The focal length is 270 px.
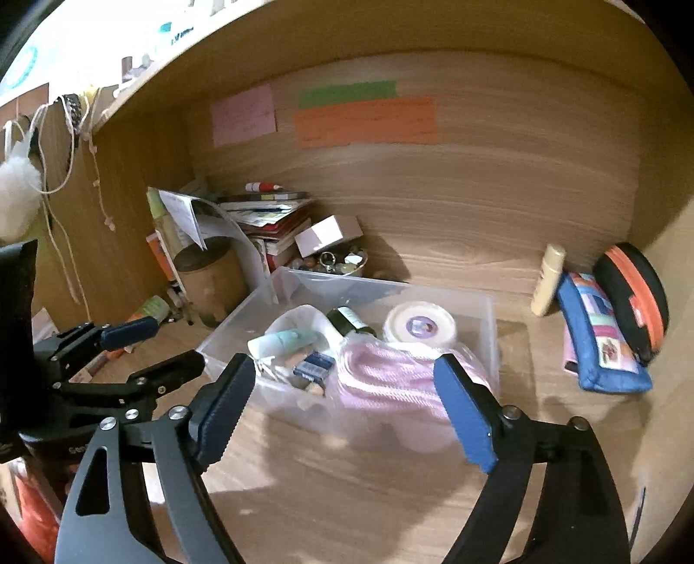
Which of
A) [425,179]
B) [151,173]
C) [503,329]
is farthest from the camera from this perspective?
[151,173]

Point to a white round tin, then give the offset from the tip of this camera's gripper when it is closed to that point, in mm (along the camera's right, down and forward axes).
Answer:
[419, 326], offset (69, -3, 106)

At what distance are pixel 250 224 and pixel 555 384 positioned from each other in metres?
0.417

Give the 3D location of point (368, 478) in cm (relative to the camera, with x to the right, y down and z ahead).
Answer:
(2.2, 15.8, 18.3)

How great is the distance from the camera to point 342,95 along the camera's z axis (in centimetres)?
29.6

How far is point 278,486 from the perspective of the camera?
0.180 metres

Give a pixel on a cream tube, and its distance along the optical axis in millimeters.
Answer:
(549, 278), 268 millimeters

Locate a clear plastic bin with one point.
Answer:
[391, 286]

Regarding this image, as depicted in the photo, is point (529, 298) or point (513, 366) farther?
point (529, 298)

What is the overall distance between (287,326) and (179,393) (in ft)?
0.557

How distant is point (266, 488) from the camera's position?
0.584 ft

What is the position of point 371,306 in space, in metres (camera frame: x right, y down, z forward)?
(0.035, 0.021, 0.315)

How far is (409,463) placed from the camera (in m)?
0.188

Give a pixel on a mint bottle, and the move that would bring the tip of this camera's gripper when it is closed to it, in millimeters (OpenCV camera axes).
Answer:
(286, 339), offset (-54, 12, 121)

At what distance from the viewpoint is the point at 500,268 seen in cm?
34.4

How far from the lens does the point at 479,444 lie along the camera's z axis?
2.57 inches

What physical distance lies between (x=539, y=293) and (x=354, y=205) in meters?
0.297

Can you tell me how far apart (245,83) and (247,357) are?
16.81 inches

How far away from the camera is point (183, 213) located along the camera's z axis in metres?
0.282

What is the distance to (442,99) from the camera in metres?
0.254

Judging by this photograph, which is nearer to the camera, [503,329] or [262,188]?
[503,329]
